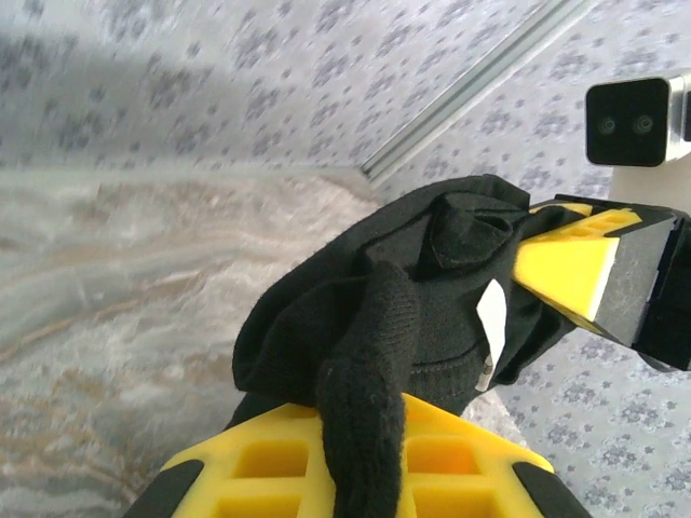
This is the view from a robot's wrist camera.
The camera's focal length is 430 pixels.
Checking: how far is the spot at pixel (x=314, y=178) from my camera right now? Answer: Somewhere near 25.9 in.
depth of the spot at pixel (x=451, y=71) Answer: Depth: 25.8 in.
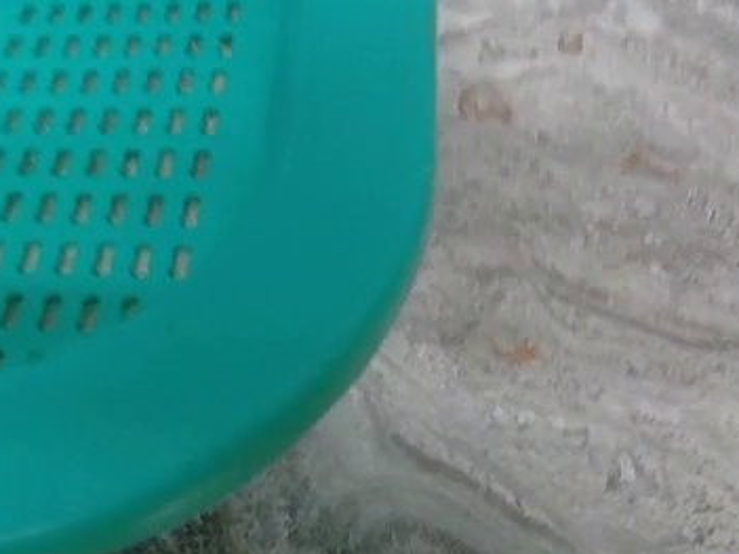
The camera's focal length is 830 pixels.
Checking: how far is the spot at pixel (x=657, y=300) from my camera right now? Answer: Somewhere near 7.1 in.
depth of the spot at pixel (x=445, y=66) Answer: Depth: 8.9 in.
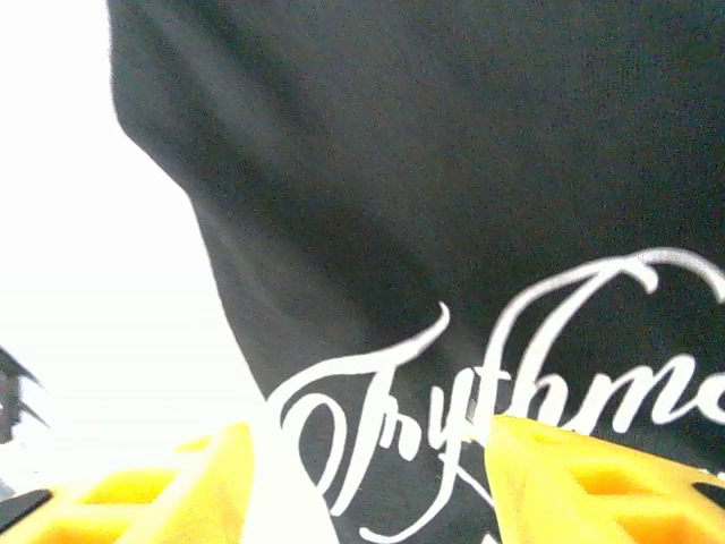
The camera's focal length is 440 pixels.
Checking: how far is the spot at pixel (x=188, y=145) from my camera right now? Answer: Somewhere near 6.8 in.
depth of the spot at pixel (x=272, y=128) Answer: Depth: 6.0 in.
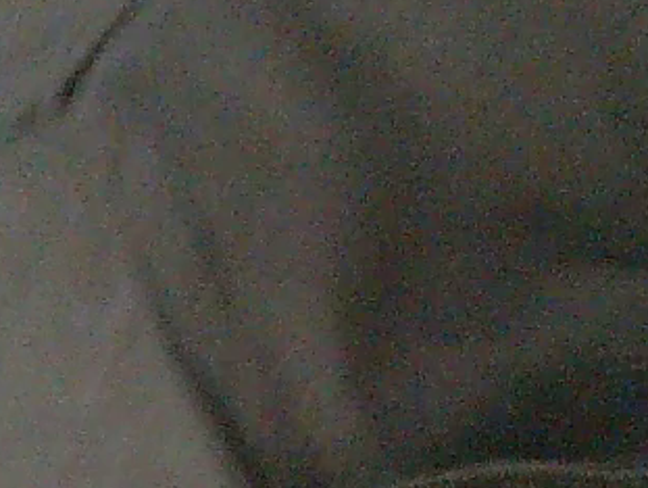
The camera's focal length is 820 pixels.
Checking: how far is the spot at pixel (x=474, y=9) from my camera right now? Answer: Somewhere near 5.3 in.
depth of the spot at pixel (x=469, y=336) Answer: Depth: 5.3 in.
